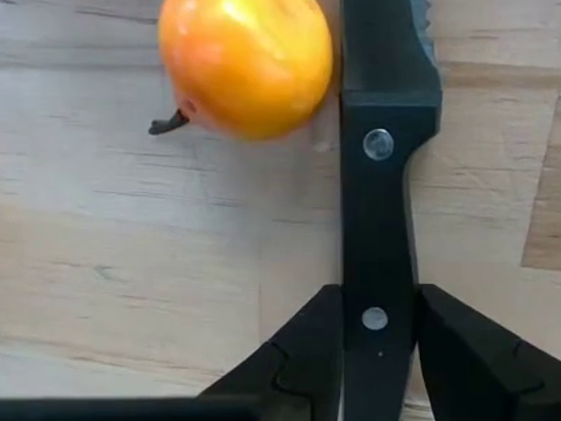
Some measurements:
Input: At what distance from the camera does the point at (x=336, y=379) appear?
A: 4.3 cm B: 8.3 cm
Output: B
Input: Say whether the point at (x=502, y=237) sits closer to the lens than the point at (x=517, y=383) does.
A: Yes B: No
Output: B
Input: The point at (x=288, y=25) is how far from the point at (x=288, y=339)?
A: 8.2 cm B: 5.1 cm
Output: B
